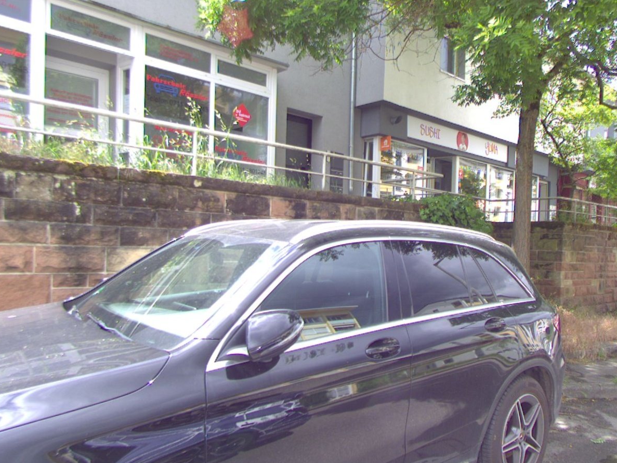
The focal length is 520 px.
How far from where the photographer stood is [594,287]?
1005 cm

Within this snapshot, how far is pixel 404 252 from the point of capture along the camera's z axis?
277 cm

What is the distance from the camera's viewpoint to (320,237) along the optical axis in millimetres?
2367

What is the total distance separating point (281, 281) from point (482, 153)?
44.4 feet

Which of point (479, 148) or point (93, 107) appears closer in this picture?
point (93, 107)

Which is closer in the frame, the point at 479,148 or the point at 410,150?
the point at 410,150

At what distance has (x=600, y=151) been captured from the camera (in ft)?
36.0

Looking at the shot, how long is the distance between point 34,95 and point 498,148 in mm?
13631

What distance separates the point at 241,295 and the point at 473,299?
1595mm

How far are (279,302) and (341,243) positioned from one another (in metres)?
1.18

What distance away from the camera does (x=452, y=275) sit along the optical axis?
293 centimetres

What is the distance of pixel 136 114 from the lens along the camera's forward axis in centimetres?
446

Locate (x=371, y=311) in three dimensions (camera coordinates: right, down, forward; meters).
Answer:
(0.49, 0.60, 3.97)

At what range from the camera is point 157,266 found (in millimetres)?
3167

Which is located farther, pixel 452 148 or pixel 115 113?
pixel 452 148

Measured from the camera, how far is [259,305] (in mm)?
3531

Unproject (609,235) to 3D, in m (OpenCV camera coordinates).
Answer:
(6.22, 0.09, 10.45)

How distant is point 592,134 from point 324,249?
36.1ft

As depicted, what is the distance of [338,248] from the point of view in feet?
8.68

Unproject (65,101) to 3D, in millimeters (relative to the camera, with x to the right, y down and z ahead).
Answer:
(-1900, -973, 4164)

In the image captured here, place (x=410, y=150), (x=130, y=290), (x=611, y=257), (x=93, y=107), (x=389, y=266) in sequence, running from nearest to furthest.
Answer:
(x=389, y=266) < (x=130, y=290) < (x=93, y=107) < (x=611, y=257) < (x=410, y=150)

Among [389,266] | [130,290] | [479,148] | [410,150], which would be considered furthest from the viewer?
[479,148]

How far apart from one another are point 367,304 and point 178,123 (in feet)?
7.55
